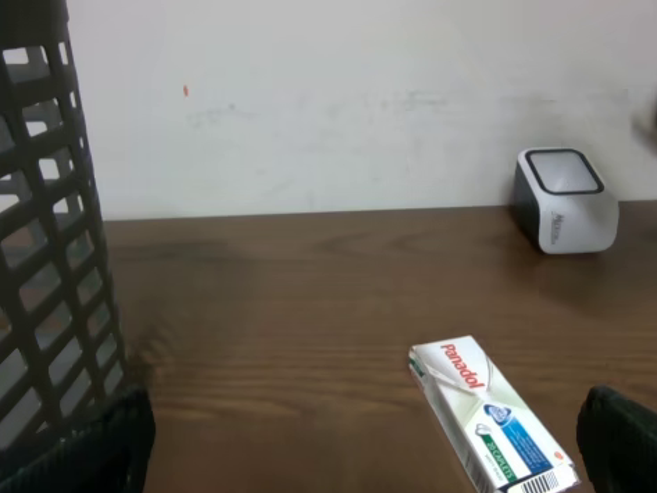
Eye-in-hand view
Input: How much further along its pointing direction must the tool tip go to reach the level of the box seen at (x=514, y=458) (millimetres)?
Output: Approx. 105 mm.
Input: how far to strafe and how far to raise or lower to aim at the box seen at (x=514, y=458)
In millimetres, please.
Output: Right: 85 mm, down: 144 mm.
